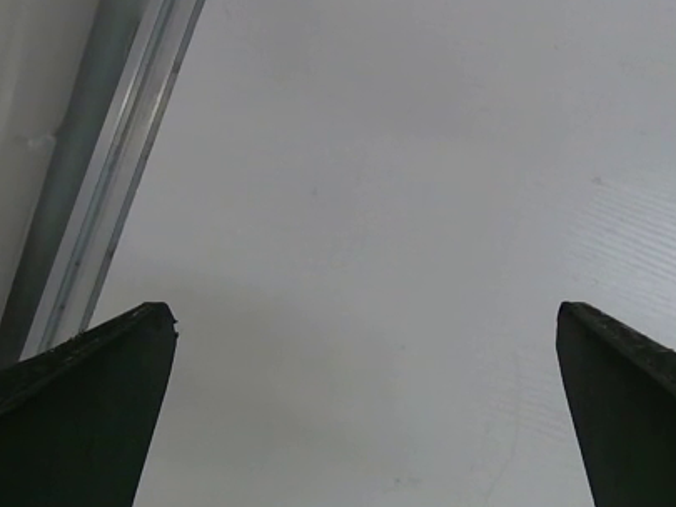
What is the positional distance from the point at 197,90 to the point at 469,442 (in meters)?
0.26

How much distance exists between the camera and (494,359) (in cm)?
34.8

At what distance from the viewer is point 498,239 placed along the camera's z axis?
0.35 meters

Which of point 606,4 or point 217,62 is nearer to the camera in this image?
point 606,4

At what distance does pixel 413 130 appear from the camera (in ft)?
1.20

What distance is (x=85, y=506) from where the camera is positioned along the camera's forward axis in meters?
0.11

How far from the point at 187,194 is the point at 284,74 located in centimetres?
9.0

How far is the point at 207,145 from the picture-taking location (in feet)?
1.27

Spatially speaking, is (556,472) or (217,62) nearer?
(556,472)

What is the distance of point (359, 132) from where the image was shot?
0.37 metres

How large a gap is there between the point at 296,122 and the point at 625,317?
0.695 feet

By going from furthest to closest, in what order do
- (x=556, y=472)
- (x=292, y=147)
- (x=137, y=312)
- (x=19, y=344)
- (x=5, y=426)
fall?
(x=19, y=344) → (x=292, y=147) → (x=556, y=472) → (x=137, y=312) → (x=5, y=426)

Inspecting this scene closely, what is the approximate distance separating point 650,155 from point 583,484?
0.586 ft

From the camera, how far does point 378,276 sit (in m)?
0.36

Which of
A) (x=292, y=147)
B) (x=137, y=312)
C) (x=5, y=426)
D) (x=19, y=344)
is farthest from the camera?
(x=19, y=344)

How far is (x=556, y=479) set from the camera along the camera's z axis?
13.29 inches

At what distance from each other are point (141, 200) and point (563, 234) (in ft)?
0.80

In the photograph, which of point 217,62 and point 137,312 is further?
point 217,62

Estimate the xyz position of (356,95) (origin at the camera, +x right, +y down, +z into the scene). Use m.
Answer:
(0.011, -0.090, 0.373)

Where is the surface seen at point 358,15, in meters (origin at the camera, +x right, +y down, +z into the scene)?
(0.012, -0.138, 0.376)

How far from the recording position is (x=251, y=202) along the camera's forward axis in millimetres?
381

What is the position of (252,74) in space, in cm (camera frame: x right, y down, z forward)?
(-4.9, -10.6, 38.6)

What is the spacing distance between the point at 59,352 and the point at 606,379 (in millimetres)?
96
